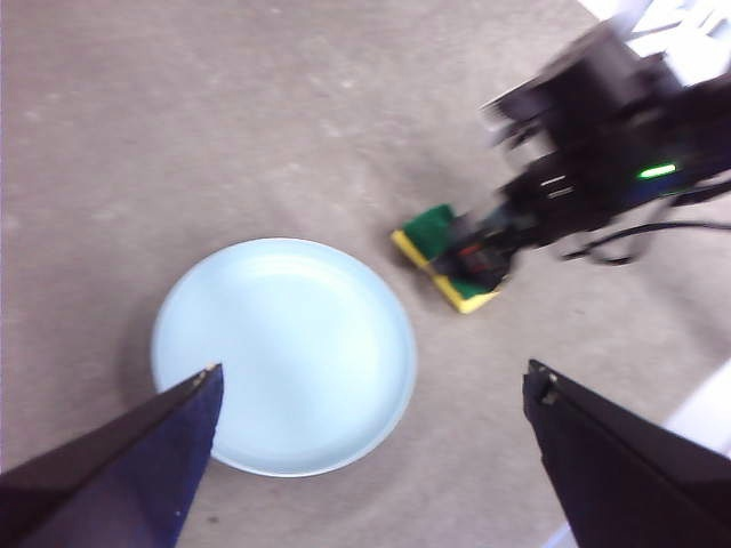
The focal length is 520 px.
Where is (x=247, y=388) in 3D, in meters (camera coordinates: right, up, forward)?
(-0.099, -0.089, 0.404)

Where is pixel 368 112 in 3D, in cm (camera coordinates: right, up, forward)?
(-0.7, 19.4, 62.0)

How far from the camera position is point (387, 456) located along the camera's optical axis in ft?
1.341

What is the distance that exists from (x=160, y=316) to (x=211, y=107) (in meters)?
0.266

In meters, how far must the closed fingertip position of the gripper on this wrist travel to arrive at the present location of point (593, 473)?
0.060

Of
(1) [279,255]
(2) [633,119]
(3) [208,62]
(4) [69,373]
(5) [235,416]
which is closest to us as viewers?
(5) [235,416]

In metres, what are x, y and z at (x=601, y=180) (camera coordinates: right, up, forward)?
(0.147, 0.061, 0.336)

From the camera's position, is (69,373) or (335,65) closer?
(69,373)

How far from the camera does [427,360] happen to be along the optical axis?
1.521ft

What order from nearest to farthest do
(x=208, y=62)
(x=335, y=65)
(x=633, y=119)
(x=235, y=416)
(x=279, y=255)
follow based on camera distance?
(x=235, y=416)
(x=633, y=119)
(x=279, y=255)
(x=208, y=62)
(x=335, y=65)

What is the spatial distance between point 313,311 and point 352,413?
96mm

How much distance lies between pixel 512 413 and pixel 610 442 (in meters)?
0.024

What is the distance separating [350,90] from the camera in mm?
632

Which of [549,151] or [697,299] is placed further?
[697,299]

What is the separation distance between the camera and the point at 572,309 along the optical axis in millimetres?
540

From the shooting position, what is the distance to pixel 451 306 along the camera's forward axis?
0.502m

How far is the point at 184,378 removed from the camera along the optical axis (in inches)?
15.46

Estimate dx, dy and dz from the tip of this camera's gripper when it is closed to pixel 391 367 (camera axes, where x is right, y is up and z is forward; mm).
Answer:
(14, -51, 305)

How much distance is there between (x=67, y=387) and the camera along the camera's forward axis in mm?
375

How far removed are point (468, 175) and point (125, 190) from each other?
366mm

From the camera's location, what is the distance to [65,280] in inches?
16.37

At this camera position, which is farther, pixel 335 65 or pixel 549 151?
pixel 335 65

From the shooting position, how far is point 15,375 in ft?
1.215

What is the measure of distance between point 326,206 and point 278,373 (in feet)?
0.617

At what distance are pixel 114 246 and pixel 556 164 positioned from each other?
35.9cm

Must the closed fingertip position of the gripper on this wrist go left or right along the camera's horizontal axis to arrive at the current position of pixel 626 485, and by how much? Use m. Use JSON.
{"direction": "right", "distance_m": 0.029}

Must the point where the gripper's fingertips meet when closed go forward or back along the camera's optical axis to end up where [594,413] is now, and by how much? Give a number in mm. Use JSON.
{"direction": "back", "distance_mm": 48}
